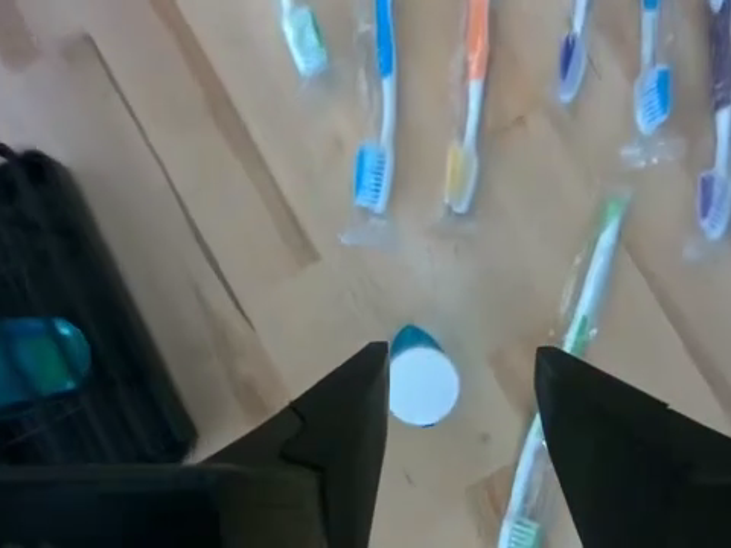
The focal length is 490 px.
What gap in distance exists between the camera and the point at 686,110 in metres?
0.247

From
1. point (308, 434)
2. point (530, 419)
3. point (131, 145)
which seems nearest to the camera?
point (308, 434)

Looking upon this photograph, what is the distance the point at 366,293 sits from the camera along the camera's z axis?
25.7 centimetres

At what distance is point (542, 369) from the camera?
0.313 ft

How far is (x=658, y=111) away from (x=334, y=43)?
0.179m

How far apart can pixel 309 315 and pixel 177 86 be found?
0.478 feet

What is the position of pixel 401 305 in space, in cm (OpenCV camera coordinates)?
(1.9, 1.6, 25.3)

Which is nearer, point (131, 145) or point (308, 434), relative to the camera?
point (308, 434)

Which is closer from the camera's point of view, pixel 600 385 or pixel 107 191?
pixel 600 385

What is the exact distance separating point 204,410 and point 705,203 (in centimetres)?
27.7

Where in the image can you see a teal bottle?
[11, 363]

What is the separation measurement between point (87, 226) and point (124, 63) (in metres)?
0.093

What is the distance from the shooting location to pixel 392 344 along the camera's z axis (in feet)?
0.803

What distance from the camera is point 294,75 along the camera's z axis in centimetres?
27.4

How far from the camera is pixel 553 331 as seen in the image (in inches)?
9.45

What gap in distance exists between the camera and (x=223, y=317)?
10.33 inches

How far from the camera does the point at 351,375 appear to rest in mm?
88

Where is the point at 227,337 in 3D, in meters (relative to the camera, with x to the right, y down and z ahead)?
(-0.070, 0.032, 0.260)
